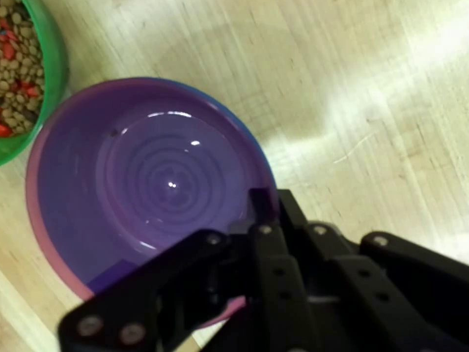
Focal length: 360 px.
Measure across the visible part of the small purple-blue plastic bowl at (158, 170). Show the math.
Physical size ≈ 10.6 cm
Edges: (30, 217), (245, 127)
Size in pixels = √((245 - 30)² + (217 - 127)²) = 233 px
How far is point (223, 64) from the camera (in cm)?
21.0
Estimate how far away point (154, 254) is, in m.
0.200
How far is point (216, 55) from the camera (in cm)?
20.9
